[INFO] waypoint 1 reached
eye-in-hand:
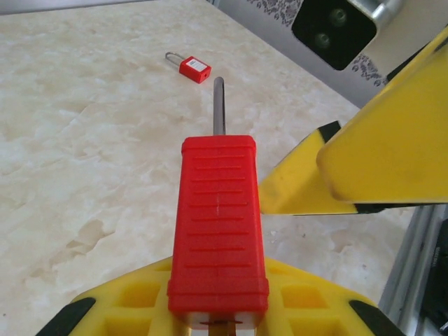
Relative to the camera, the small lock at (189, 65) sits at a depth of 48.5cm.
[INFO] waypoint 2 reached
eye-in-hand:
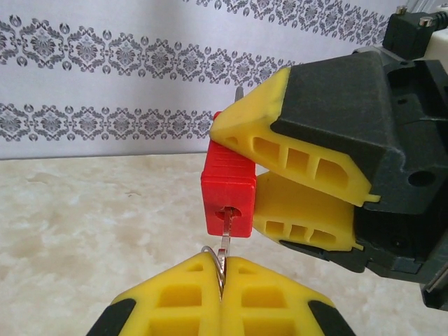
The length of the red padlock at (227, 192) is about 3.2cm.
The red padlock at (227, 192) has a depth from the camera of 10.5cm.
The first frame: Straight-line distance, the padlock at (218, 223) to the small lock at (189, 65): 46.9cm.
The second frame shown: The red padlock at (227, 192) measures 2.1cm across.
